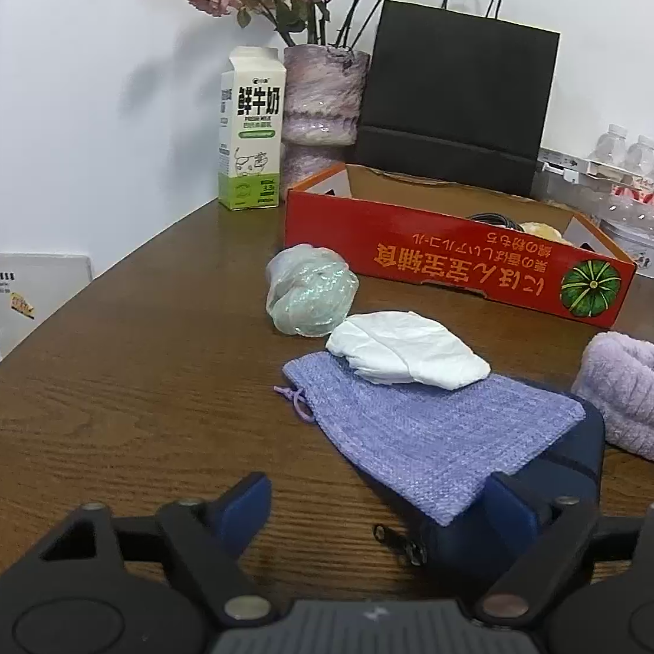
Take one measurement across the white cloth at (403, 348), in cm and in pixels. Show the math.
Actual size ≈ 8.5 cm
Edge pixels: (327, 341), (476, 355)
Size in pixels = √((476 - 327)² + (355 - 341)²) = 150 px
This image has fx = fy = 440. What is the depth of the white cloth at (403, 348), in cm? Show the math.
Distance from the camera = focal length × actual size / size in pixels = 440 × 8.5 / 150 = 24.9 cm
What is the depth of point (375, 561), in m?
0.162
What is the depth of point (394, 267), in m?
0.387
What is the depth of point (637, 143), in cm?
58.9
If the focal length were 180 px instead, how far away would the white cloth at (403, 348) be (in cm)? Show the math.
Distance from the camera = focal length × actual size / size in pixels = 180 × 8.5 / 150 = 10.2 cm
